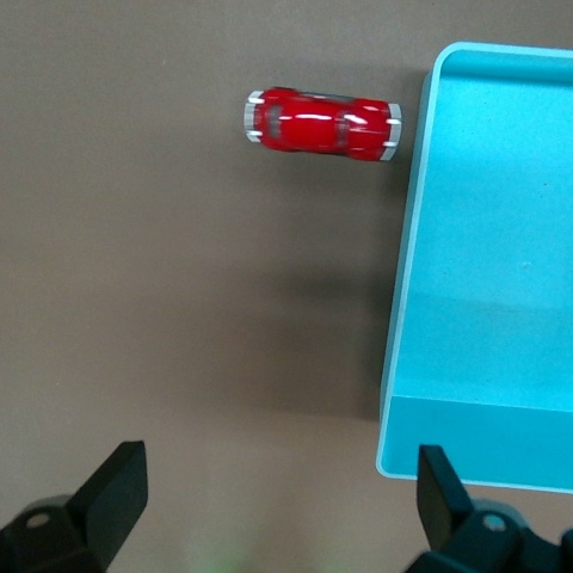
The three-part move needed to put the fingertips on the red beetle toy @ (285, 119) is 0 inches to the left, 6 inches up and 7 inches forward.
For alignment with the blue box @ (541, 352), the direction of travel is right.
Along the gripper's pointing direction, the blue box @ (541, 352) lies ahead of the fingertips by 11 inches.
